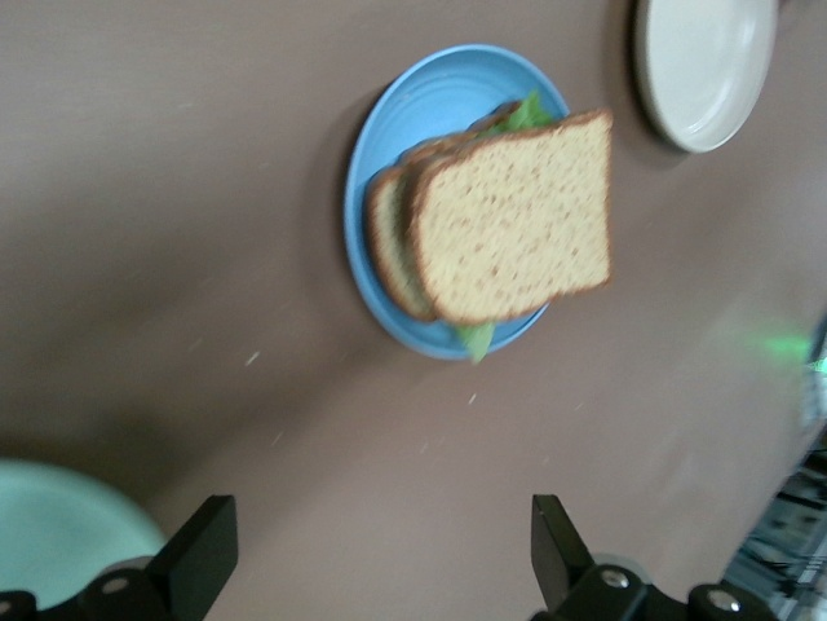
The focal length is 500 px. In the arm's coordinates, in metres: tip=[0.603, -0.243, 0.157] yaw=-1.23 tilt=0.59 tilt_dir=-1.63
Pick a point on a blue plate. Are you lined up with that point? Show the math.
Blue plate: pixel (458, 84)
Going straight down, the gripper lands at: (257, 356)
Error right in the picture ≈ 0.145 m
Error up in the picture ≈ 0.153 m
Picture right, in the arm's axes = (cos(yaw), sin(yaw)) = (cos(-1.23), sin(-1.23)) = (0.334, -0.942)
Picture up, in the arm's axes = (-sin(yaw), cos(yaw)) = (0.942, 0.334)
Move = error right · picture right + error up · picture up = 0.145 · (0.334, -0.942) + 0.153 · (0.942, 0.334) = (0.193, -0.085) m
Target = tip + move = (0.603, -0.243) + (0.193, -0.085) = (0.796, -0.328) m
Length of the move = √(0.193² + (-0.085)²) = 0.211 m
Lined up (within 0.02 m)? 0.211 ≥ 0.02, so no
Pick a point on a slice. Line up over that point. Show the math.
Slice: pixel (509, 232)
Going straight down, the gripper lands at: (257, 356)
Error right in the picture ≈ 0.146 m
Error up in the picture ≈ 0.065 m
Picture right, in the arm's axes = (cos(yaw), sin(yaw)) = (cos(-1.23), sin(-1.23)) = (0.334, -0.942)
Picture up, in the arm's axes = (-sin(yaw), cos(yaw)) = (0.942, 0.334)
Move = error right · picture right + error up · picture up = 0.146 · (0.334, -0.942) + 0.065 · (0.942, 0.334) = (0.110, -0.116) m
Target = tip + move = (0.603, -0.243) + (0.110, -0.116) = (0.713, -0.359) m
Length of the move = √(0.110² + (-0.116)²) = 0.160 m
Lined up before moving (within 0.02 m)? 0.160 ≥ 0.02, so no
